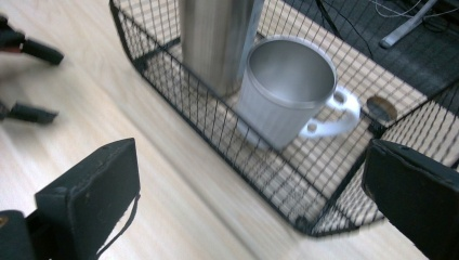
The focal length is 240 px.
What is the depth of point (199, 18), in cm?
21.8
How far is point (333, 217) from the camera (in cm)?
26.1
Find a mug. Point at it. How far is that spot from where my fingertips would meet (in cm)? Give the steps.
Where the fingertips would meet: pixel (247, 143), depth: about 11.2 cm
Mug: pixel (296, 56), depth: about 24.9 cm
Forward = object depth - fingertip depth = 24.9 - 11.2 = 13.7 cm
Right of the fingertips: about 6.2 cm
Down from the fingertips: about -8.4 cm
Distance = sqrt(forward^2 + right^2 + down^2) = sqrt(13.7^2 + 6.2^2 + (-8.4)^2) = 17.2 cm
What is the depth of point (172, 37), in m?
0.379
